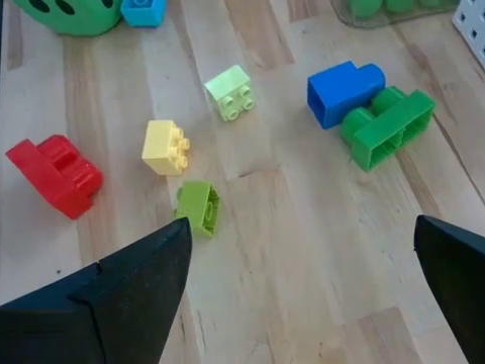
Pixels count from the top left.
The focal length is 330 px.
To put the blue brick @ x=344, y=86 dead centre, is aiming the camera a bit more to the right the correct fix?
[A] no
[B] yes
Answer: [B]
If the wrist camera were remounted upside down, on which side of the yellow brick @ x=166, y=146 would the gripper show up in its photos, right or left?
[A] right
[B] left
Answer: [B]
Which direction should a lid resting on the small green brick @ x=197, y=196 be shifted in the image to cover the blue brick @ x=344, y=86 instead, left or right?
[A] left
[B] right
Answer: [B]
